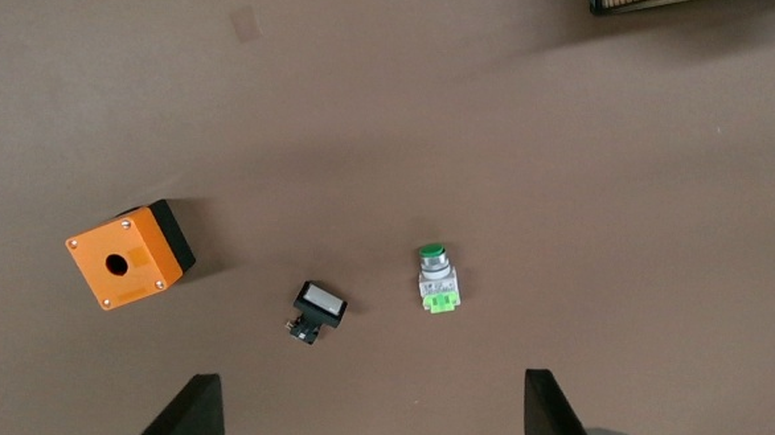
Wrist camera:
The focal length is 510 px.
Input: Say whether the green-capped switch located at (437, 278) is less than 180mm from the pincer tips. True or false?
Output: False
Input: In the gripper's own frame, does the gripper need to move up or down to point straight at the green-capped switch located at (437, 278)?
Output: Down
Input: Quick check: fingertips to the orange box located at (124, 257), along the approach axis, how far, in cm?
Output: Roughly 30.5cm
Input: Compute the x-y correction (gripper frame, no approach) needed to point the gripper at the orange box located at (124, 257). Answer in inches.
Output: Left: 10.0in and down: 1.1in
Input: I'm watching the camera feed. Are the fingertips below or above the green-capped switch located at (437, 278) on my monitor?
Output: Below
